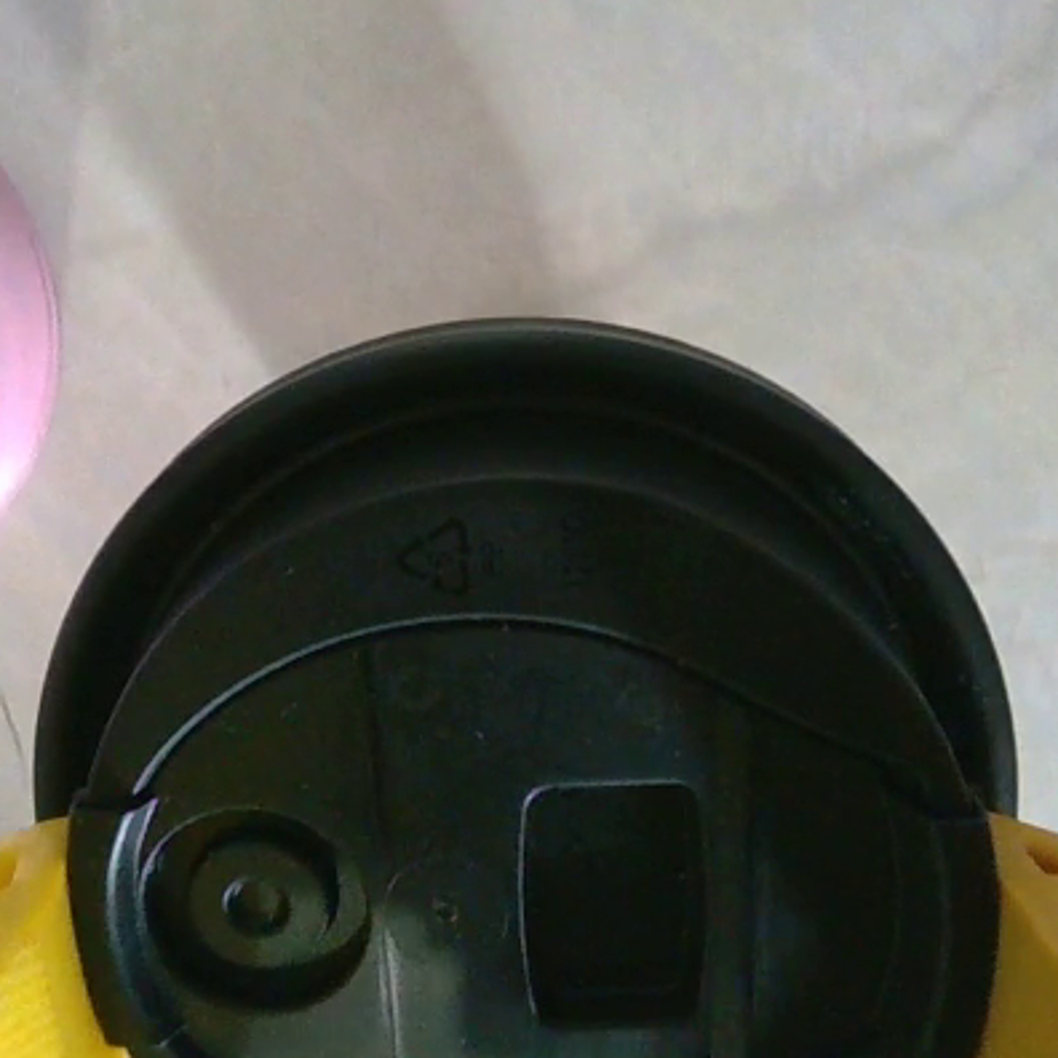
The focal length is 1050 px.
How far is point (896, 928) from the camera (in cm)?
8.0
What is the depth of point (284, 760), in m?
0.082
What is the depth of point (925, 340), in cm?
20.7
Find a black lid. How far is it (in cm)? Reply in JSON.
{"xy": [524, 749], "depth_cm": 8.1}
